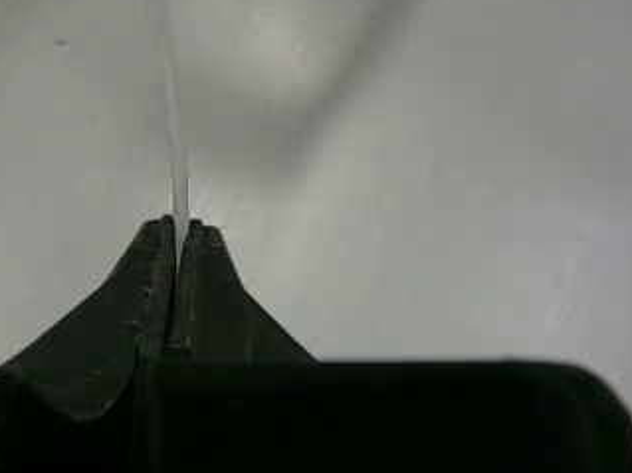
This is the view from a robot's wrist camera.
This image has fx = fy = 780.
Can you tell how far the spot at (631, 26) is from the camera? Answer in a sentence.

I'd estimate 0.36 m.

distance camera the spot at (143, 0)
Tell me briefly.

0.33 m or so.

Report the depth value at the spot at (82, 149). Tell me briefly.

0.32 m from the camera.

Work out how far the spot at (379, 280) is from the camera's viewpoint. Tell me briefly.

0.34 m, roughly.

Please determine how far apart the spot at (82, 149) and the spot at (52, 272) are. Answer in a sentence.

They're about 0.05 m apart.

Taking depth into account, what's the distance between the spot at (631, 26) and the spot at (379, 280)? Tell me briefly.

approx 0.17 m

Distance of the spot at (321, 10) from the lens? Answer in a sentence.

It's roughly 0.34 m from the lens.

